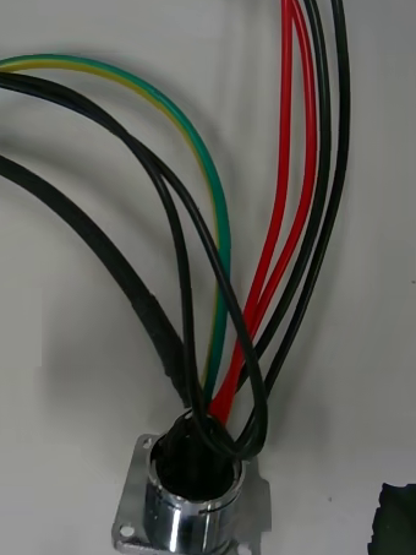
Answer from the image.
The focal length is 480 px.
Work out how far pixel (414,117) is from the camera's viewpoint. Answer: 10.9 cm.
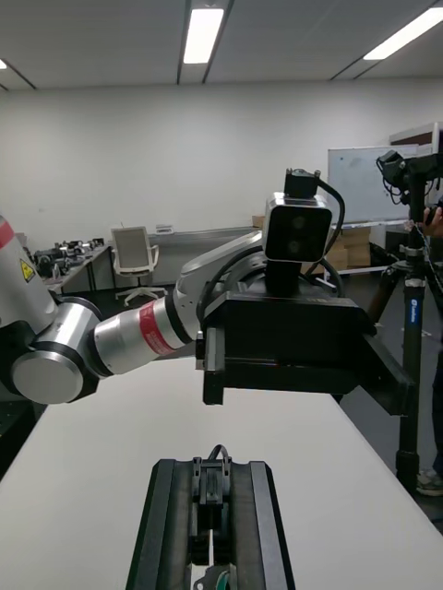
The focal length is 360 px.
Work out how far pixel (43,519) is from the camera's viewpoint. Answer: 58.8 cm.
